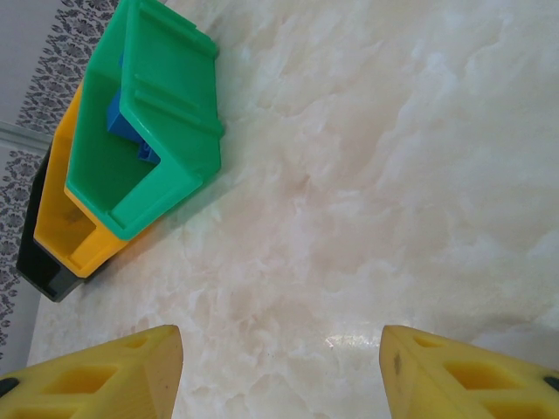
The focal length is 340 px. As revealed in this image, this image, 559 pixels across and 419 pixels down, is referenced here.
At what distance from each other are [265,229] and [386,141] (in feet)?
0.289

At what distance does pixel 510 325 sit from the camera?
110mm

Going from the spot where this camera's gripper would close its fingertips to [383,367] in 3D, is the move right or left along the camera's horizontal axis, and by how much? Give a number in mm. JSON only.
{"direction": "right", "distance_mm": 27}

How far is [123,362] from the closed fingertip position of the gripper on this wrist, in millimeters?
41

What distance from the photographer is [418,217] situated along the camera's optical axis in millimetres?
140

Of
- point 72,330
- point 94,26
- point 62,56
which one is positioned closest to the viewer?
point 72,330

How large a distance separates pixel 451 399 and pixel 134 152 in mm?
334

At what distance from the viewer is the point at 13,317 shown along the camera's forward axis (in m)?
0.685

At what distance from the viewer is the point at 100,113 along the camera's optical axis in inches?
12.72

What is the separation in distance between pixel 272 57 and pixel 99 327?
1.151ft

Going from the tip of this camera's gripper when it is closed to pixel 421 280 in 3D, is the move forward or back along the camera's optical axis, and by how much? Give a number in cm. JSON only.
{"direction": "forward", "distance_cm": 4.0}

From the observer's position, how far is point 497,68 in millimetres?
129

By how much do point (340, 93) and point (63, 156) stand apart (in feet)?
1.190

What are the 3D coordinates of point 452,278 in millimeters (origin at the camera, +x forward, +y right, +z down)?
(126, 64, 24)

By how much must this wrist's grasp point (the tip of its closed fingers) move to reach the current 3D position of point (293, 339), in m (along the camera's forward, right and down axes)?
(0.082, 0.007, 0.029)

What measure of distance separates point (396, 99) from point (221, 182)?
0.143m

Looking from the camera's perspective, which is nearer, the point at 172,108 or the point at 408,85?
the point at 408,85

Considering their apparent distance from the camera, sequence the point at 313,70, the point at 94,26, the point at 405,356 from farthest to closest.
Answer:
1. the point at 94,26
2. the point at 313,70
3. the point at 405,356

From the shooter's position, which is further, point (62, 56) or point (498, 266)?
point (62, 56)

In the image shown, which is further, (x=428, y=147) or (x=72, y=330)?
(x=72, y=330)

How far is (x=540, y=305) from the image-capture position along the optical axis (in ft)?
0.345

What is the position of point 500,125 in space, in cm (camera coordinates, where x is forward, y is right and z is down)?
(12.5, 8.1, -3.2)

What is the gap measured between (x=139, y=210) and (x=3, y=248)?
2.085 ft

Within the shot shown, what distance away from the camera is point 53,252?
1.192 feet

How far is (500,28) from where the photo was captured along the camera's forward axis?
0.432 feet

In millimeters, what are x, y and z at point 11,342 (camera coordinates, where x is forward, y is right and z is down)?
(674, -531, 257)

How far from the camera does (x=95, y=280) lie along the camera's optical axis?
43.8 centimetres
